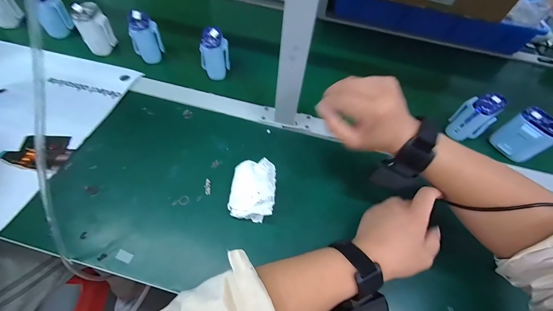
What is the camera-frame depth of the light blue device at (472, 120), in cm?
44.7
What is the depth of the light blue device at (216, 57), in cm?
49.1
